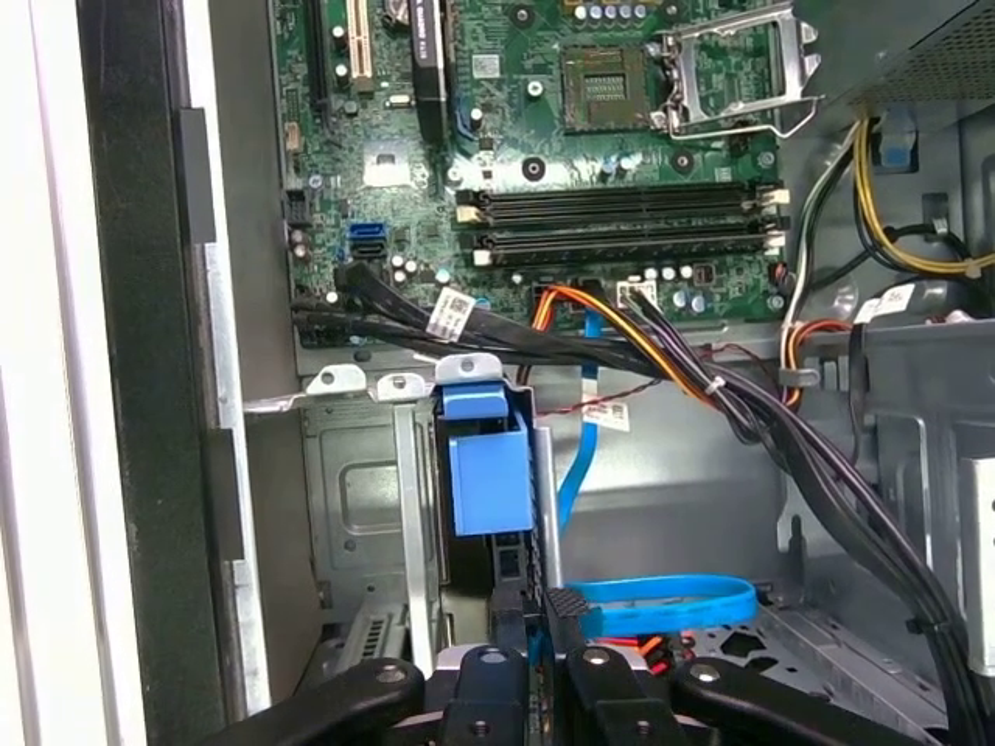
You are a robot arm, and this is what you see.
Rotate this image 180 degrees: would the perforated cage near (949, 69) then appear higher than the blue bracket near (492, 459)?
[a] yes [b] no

[b] no

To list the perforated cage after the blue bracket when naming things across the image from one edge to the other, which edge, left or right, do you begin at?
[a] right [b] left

[b] left

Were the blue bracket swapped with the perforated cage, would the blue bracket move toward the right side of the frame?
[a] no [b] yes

[b] yes

